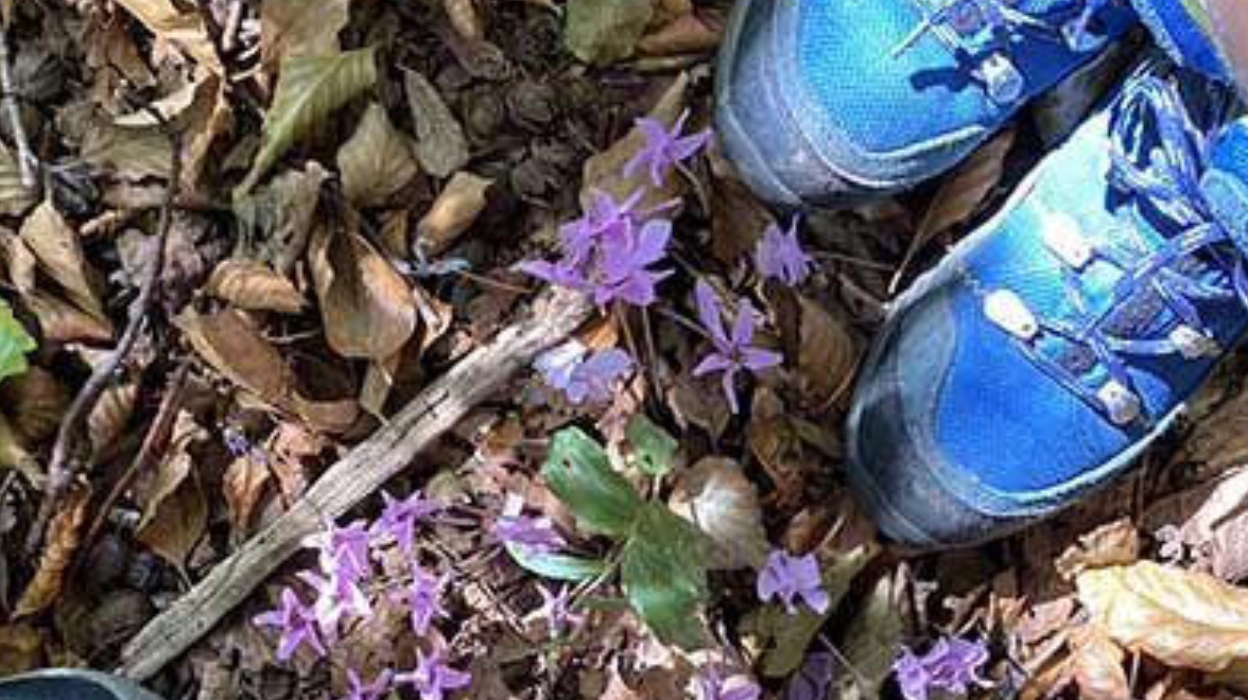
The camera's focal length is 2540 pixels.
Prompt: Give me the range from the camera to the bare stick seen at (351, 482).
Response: About 35.0 inches

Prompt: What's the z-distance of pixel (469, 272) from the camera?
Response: About 34.7 inches

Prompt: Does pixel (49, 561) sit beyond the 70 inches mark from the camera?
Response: No

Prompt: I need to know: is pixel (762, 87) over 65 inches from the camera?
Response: No

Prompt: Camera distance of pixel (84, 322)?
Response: About 34.9 inches

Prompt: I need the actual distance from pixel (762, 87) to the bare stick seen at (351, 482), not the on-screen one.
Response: About 7.7 inches

